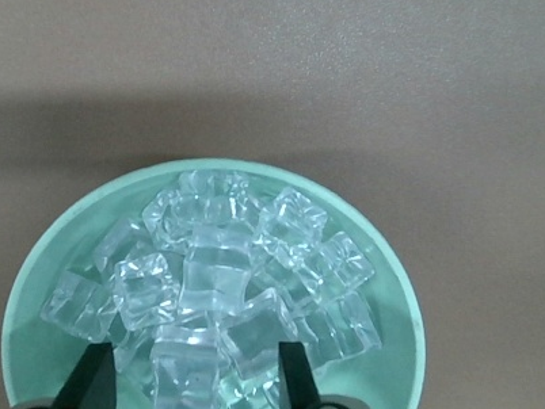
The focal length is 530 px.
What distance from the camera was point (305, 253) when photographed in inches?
7.06

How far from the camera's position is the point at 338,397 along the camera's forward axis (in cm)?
13.2

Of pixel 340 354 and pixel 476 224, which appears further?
pixel 476 224

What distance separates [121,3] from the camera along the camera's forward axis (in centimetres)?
18.7

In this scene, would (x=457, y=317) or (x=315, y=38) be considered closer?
(x=315, y=38)

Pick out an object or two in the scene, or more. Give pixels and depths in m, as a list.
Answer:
- ice (227, 298): 0.182 m

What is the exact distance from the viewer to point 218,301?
182 millimetres

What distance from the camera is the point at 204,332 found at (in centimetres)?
18.3

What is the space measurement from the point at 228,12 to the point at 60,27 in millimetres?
64

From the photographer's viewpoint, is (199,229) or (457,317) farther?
(457,317)

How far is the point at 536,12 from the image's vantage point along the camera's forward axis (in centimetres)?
19.8

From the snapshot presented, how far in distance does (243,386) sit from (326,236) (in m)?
0.067

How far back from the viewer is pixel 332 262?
177 mm

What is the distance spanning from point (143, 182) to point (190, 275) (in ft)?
0.130

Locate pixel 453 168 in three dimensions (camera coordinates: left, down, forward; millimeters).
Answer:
(-70, -14, 210)

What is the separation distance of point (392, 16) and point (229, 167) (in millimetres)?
92

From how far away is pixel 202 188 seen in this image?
0.171 meters

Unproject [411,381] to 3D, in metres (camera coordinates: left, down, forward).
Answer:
(-0.043, 0.055, 0.171)
